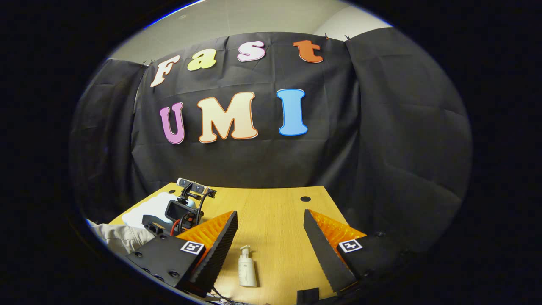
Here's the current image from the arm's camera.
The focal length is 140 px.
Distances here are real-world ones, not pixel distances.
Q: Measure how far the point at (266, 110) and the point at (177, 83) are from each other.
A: About 72.8 cm.
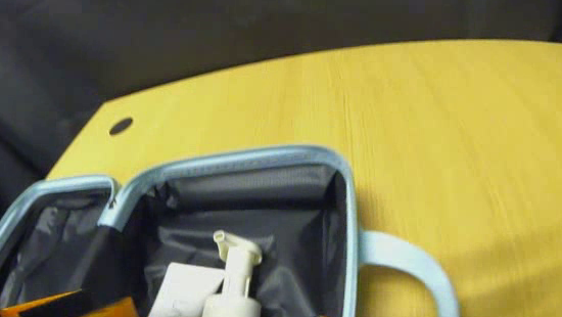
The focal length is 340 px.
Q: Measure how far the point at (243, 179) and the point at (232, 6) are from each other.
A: About 40.5 cm.
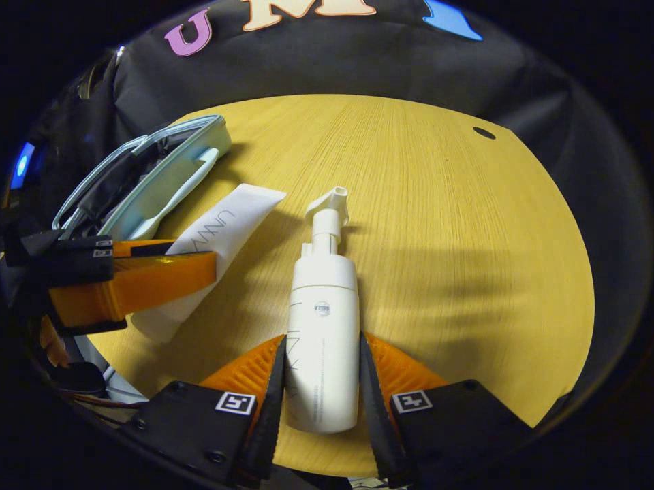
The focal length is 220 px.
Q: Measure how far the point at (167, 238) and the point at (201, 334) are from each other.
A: About 15.0 cm.
